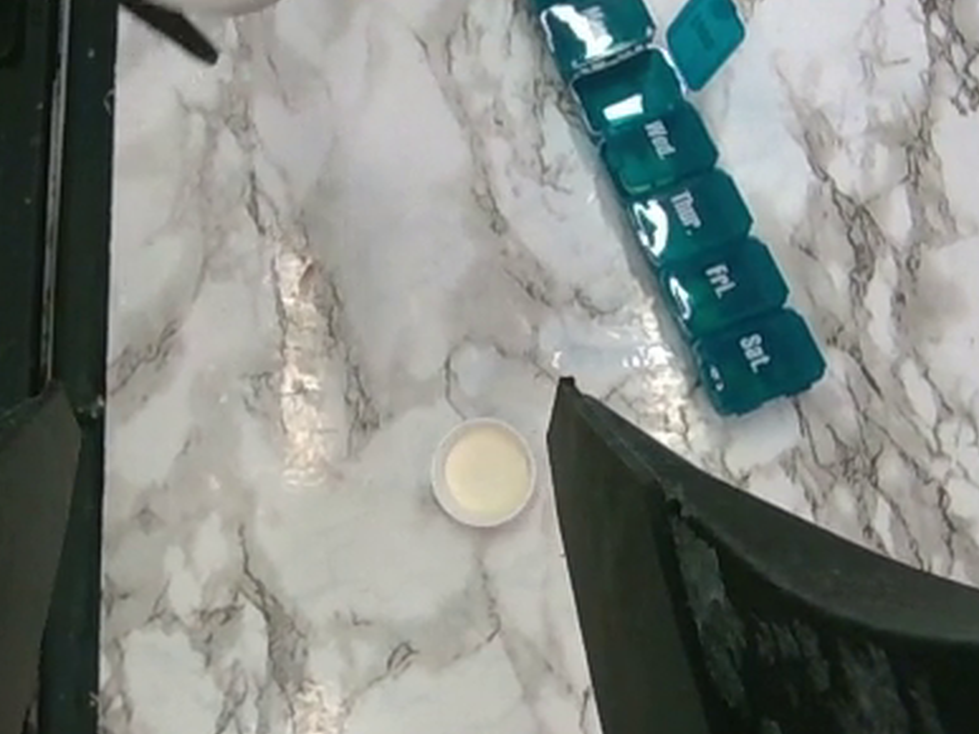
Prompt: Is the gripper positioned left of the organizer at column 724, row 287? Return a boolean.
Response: true

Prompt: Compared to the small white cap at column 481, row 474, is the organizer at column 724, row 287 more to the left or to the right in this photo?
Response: right

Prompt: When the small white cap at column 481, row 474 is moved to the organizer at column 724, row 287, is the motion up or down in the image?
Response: up

